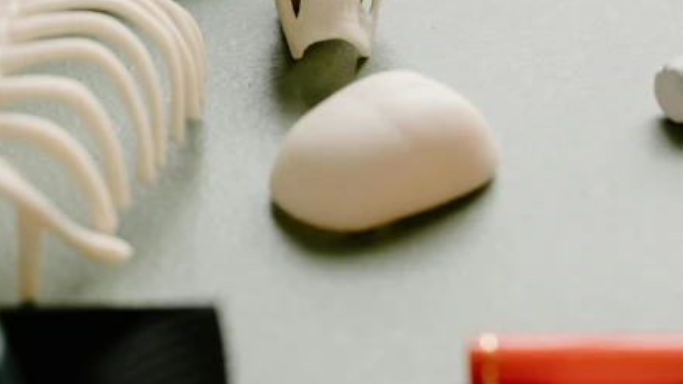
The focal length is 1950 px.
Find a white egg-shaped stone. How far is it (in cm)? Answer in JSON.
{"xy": [383, 153], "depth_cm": 39.5}
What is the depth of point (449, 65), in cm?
45.0
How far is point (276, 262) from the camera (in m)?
0.391
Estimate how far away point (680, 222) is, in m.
0.396
